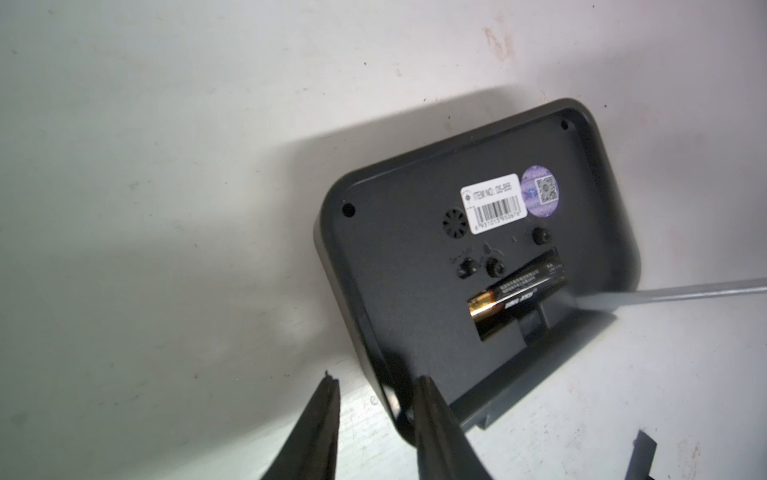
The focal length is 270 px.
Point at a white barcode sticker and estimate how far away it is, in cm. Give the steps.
Location: (493, 204)
Endpoints: (487, 180), (500, 225)
Apparent size = sqrt((500 - 487)^2 + (225 - 180)^2) = 47 px
Actual size: about 1.9 cm
Distance = focal length * actual size / apparent size = 270 * 1.9 / 47 = 10.9 cm
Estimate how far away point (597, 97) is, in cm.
19.7
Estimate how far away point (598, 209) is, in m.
0.14
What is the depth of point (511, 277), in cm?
11.8
